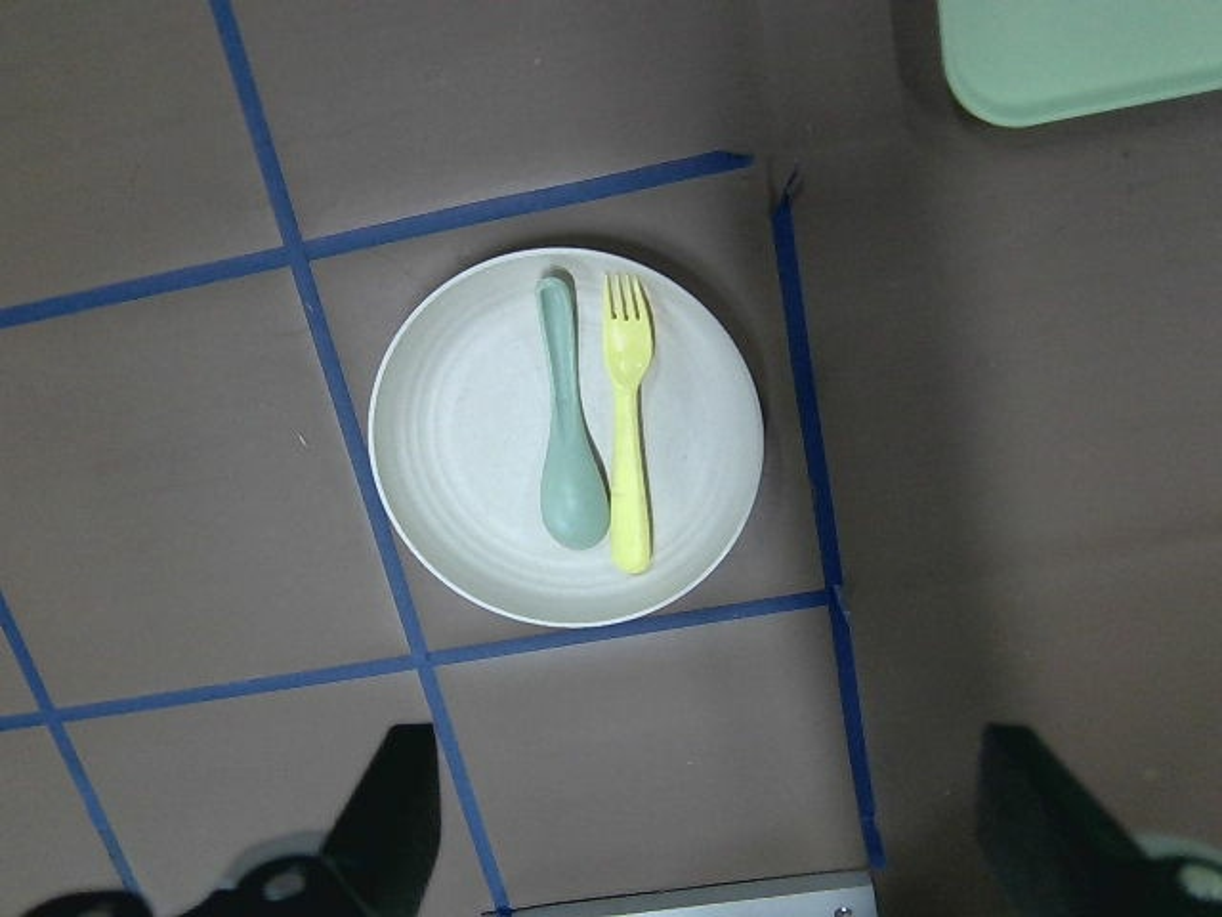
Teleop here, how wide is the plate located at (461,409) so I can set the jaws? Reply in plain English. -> The plate located at (461,409) is roughly 20.5 cm across.
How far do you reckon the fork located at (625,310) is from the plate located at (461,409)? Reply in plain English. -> As the crow flies, the fork located at (625,310) to the plate located at (461,409) is 10.4 cm.
